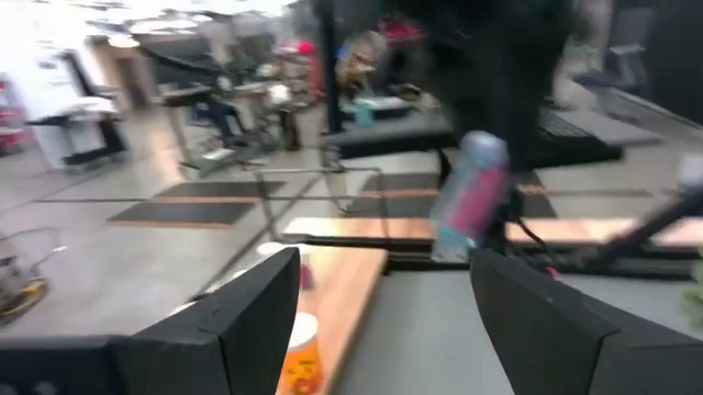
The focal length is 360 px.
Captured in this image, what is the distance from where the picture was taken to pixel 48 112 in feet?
15.07

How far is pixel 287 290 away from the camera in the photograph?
3.57 inches

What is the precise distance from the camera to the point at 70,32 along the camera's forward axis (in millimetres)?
4472

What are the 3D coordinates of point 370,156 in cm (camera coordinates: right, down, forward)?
(4.0, -10.9, 87.6)

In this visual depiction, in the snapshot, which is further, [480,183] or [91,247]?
[91,247]

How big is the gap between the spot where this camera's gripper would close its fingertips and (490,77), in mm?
132

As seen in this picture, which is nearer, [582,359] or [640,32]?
[582,359]

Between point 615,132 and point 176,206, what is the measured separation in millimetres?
3460

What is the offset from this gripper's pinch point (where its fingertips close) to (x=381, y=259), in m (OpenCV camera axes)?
(0.031, 0.070, 0.430)

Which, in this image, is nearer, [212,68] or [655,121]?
[655,121]

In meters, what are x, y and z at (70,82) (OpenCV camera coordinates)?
(-3.724, -1.550, 4.617)

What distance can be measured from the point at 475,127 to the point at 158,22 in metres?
5.70

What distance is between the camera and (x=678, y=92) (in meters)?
3.22

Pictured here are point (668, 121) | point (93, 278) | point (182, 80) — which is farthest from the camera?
point (182, 80)

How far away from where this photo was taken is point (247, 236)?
264.7cm

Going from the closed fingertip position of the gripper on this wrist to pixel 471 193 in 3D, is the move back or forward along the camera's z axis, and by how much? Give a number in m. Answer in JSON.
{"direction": "forward", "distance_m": 0.083}

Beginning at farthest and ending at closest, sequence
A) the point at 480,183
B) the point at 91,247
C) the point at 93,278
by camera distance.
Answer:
1. the point at 91,247
2. the point at 93,278
3. the point at 480,183

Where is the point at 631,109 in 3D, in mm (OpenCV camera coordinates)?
(2818, -935, 3585)

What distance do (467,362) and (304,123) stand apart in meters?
4.98

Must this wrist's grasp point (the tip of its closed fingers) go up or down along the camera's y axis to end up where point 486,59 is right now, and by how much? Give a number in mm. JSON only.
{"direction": "up", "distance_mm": 94}

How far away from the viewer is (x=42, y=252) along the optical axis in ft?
9.38

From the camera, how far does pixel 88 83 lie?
15.503 feet

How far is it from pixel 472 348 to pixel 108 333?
6.881 ft

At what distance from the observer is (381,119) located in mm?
972

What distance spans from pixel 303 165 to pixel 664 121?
140.59 inches

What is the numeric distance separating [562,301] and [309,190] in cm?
329.2

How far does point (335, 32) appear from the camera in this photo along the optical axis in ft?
2.69
